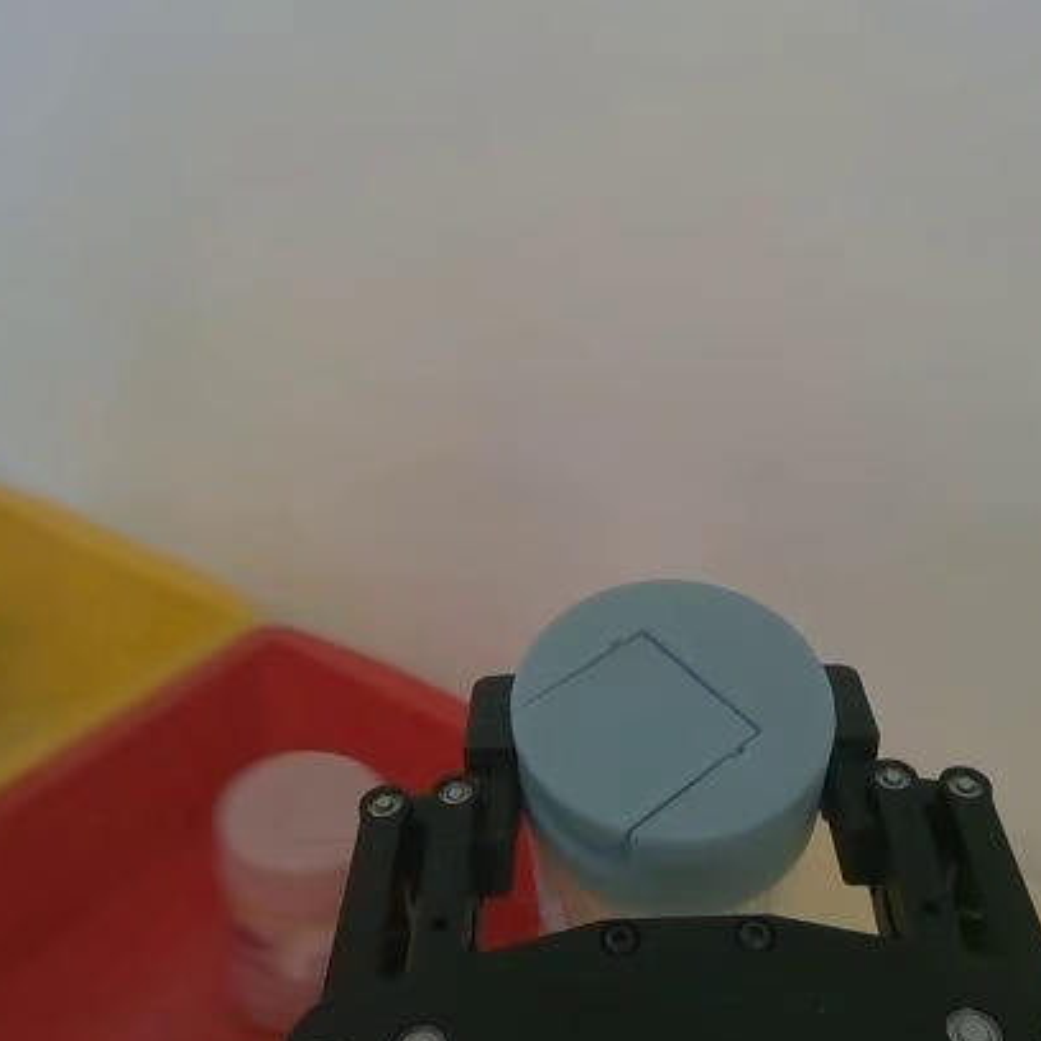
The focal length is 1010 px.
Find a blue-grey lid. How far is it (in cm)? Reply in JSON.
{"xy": [662, 736], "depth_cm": 15.1}
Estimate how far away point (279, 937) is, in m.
0.284
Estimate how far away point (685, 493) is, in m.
0.400
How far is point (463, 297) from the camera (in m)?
0.415
